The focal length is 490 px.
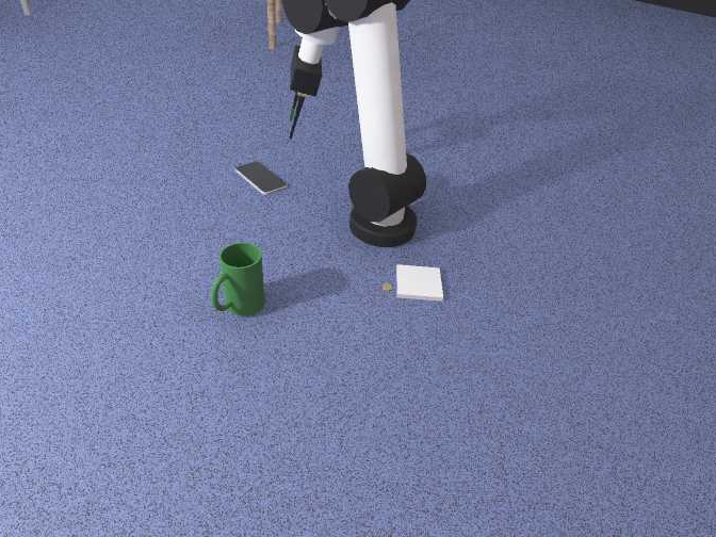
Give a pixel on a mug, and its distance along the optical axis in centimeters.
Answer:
(240, 279), 78.8 centimeters

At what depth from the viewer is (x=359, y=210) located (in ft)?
3.289

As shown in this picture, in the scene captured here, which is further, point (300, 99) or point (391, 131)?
point (300, 99)

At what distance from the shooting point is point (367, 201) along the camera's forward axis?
3.202 ft

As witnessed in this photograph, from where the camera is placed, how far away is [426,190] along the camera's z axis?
3.951ft

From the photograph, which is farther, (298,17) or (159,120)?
(159,120)

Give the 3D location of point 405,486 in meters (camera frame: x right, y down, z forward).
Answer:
(0.061, 0.281, 0.636)

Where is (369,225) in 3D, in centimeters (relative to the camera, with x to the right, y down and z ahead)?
(2.3, -8.9, 101.3)

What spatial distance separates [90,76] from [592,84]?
1793 mm

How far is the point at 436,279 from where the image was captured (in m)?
0.938

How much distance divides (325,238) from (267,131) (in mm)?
514

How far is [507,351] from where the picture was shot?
0.826m

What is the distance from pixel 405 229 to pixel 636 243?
1.735ft

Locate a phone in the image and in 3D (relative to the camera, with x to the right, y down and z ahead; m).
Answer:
[261, 178], at (-0.229, -0.214, 1.173)

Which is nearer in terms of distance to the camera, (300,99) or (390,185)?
(390,185)

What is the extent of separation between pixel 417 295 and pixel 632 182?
795 mm

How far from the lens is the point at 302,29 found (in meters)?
0.926

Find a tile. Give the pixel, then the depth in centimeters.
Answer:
(419, 282), 92.7 centimeters

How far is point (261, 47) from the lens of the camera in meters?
1.940

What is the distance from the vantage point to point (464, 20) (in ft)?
8.183
